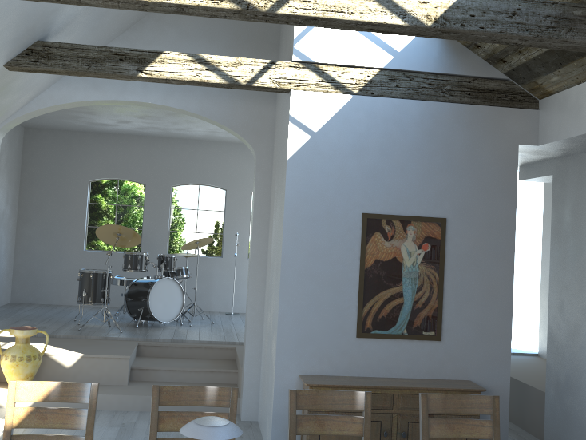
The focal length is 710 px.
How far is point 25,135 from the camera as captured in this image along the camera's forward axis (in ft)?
39.0

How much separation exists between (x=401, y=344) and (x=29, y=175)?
8.12m

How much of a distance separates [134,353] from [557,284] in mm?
4721

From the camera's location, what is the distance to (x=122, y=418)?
22.7ft

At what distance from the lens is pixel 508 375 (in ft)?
20.2

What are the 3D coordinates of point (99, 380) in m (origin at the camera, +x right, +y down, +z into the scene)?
(-2.08, 1.72, 7.65)

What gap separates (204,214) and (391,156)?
6.73 meters

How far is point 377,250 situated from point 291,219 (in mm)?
775

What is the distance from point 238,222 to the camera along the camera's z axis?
40.4ft

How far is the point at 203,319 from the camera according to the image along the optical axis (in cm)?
1098

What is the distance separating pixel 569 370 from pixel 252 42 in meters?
4.39

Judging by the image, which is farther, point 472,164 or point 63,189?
point 63,189

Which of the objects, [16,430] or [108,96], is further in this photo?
[108,96]

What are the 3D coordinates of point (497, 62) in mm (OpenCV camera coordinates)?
(1764, -1355, 6066)

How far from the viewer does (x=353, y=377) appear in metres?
5.93

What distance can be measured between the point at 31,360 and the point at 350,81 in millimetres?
4231

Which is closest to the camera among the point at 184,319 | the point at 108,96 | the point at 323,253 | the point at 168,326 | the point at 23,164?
the point at 323,253

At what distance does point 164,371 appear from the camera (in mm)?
7992

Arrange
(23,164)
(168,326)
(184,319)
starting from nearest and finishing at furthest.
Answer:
(168,326) < (184,319) < (23,164)

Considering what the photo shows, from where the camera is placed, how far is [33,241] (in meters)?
11.9

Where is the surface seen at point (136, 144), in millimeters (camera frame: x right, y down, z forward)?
(-2694, -1290, 12106)

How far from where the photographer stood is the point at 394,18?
4.05 meters

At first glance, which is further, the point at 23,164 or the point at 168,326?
the point at 23,164
